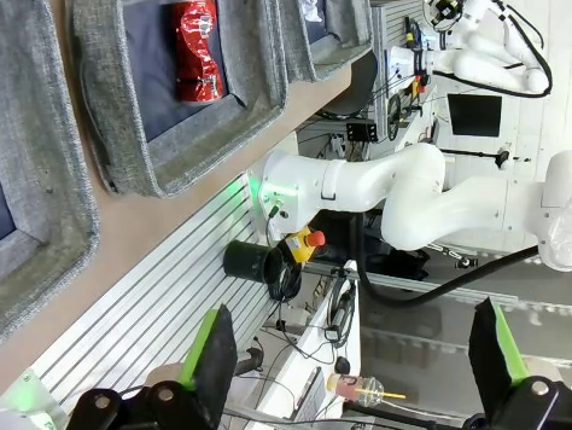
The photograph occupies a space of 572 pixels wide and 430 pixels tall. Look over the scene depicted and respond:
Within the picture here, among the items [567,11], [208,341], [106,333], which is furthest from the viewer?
[567,11]

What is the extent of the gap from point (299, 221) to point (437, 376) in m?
2.474

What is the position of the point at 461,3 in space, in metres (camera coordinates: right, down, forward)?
(0.703, -0.869, 1.543)

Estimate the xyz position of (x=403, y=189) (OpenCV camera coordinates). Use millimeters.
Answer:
(229, -50, 834)

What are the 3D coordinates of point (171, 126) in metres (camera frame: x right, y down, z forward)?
(-0.138, -0.105, 0.508)

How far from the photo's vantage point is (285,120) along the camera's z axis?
76.7 cm

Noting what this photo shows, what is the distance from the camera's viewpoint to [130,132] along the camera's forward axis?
368mm

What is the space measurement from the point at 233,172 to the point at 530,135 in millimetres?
3356

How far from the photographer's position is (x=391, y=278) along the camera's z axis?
3804 mm

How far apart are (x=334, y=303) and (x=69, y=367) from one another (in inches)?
32.32

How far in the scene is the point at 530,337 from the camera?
3.031 meters

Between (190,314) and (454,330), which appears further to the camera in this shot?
(454,330)

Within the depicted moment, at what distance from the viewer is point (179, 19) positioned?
0.445 meters

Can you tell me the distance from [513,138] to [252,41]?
336.1 cm

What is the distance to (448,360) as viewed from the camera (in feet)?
9.949

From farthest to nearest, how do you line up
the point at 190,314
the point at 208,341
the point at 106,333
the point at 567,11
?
the point at 567,11
the point at 190,314
the point at 106,333
the point at 208,341

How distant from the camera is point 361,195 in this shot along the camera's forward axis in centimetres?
90.4

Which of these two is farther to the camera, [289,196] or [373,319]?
[373,319]

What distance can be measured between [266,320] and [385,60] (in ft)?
4.053

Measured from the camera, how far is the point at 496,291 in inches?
139.00

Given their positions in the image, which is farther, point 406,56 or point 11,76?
point 406,56

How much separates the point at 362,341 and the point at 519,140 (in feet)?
6.945

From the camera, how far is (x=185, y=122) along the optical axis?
0.528 meters
